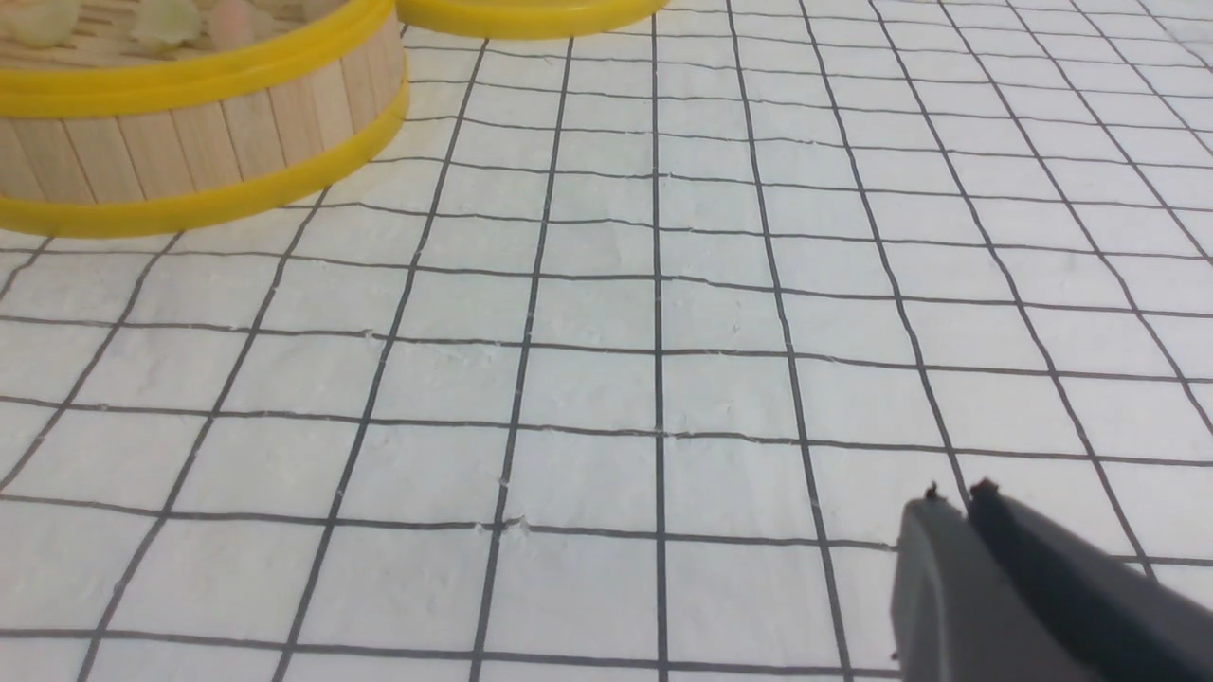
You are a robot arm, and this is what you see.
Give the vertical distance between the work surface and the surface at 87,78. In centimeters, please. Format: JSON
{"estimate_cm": 6.4}
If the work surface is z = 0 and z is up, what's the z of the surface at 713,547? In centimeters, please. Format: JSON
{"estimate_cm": 0.0}
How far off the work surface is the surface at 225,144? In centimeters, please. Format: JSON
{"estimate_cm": 3.2}
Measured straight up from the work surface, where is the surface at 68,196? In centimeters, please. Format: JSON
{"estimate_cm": 1.7}
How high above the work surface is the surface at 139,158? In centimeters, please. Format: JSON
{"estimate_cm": 3.2}
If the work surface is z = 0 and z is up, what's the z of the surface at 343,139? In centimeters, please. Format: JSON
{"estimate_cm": 1.6}
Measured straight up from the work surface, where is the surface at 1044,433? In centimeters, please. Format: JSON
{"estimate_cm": 0.0}
